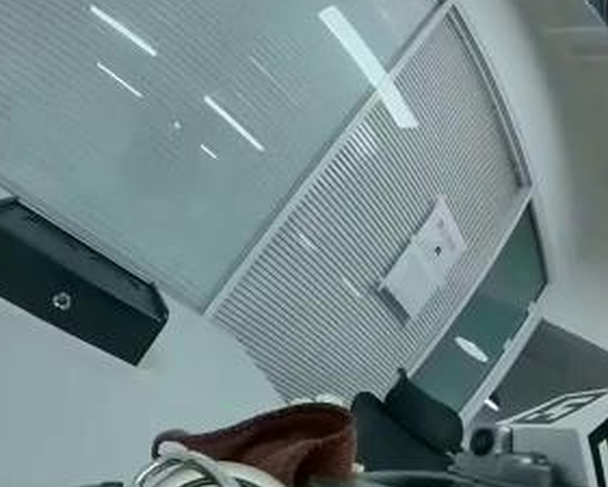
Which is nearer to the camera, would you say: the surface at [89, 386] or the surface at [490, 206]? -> The surface at [89, 386].
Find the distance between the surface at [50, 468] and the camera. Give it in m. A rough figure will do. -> ~0.13 meters.
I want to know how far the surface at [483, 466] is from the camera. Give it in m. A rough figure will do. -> ~0.16 meters.
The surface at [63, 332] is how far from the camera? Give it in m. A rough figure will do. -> ~0.28 meters.
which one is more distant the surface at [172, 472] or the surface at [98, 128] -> The surface at [98, 128].
